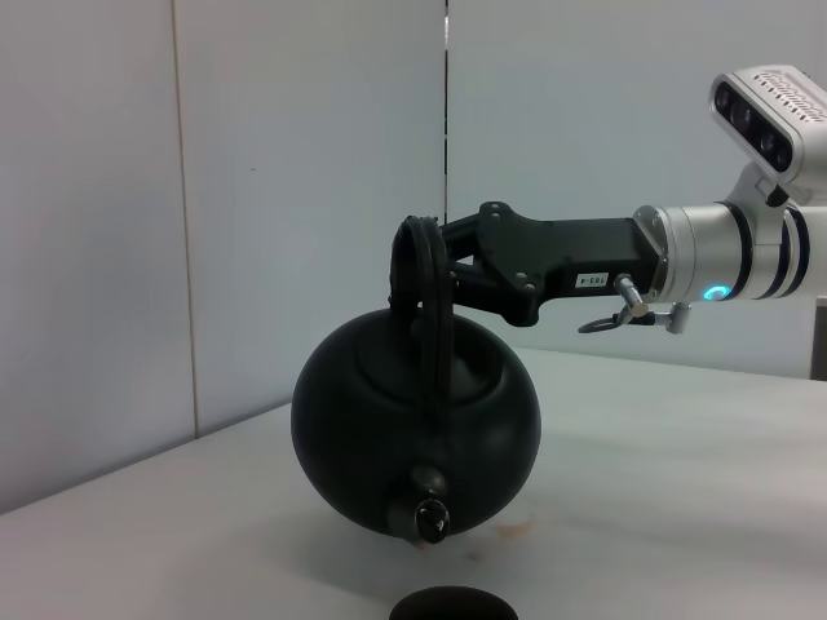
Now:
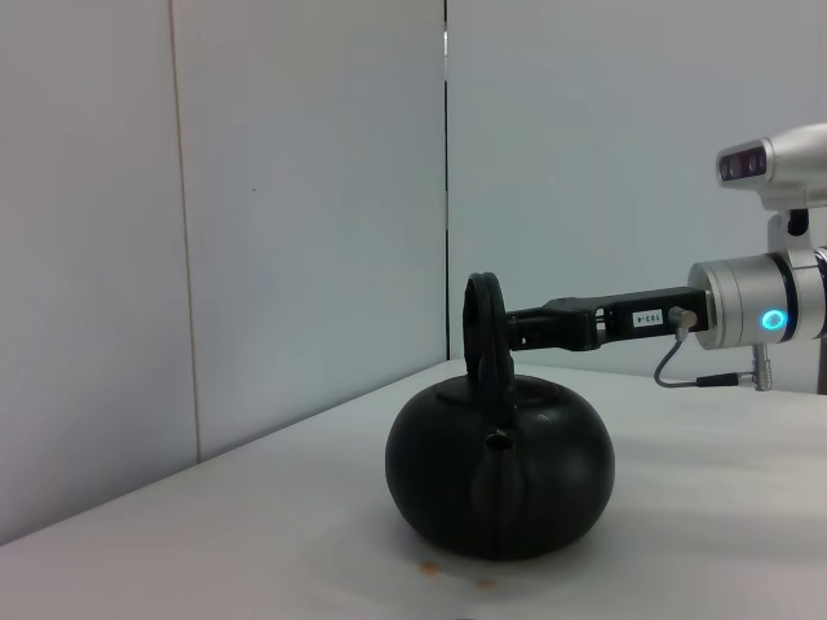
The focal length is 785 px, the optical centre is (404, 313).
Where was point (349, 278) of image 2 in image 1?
[346, 260]
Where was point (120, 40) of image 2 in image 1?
[122, 20]
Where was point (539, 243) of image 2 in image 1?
hidden
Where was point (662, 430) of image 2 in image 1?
[651, 415]
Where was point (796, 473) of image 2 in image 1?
[781, 457]
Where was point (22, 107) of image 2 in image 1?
[24, 85]
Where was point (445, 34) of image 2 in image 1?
[446, 19]
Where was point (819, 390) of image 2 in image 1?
[813, 375]
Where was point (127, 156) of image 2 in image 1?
[127, 135]
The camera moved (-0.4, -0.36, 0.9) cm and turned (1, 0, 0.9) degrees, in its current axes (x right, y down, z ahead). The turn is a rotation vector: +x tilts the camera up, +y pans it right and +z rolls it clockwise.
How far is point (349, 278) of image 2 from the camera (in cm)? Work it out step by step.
Same point in image 1: (346, 260)
Lens distortion: small
Corrected for the turn = (346, 260) rotated by (-1, 0, -0.9) degrees = (345, 275)
Disparity in x = 345 - 349 = -4 px, too small to triangulate
Depth ≈ 77.6 cm
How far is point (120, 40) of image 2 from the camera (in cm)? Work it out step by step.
Same point in image 1: (122, 20)
Lens distortion: small
Corrected for the turn = (122, 20) rotated by (-1, 0, -0.9) degrees = (119, 40)
Disparity in x = 119 - 120 = -1 px, too small to triangulate
Depth ≈ 53.7 cm
